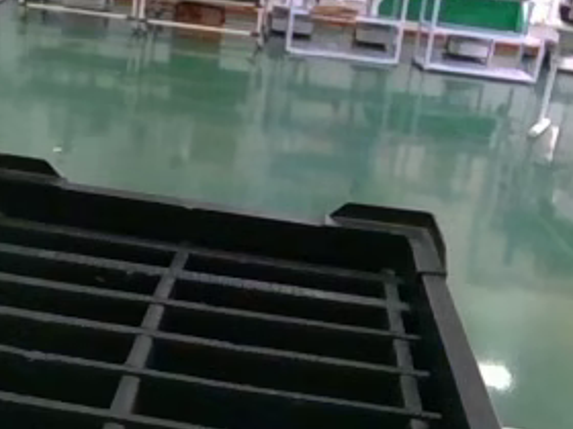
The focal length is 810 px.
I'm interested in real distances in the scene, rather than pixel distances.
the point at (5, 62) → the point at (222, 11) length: 6.1 ft.
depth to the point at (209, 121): 13.2 ft.
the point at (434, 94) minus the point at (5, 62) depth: 2.5 ft.
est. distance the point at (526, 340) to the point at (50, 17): 15.0 ft.
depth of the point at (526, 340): 8.2 ft.
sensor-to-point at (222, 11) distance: 19.2 ft.
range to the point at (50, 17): 19.2 ft.
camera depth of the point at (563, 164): 14.1 ft.
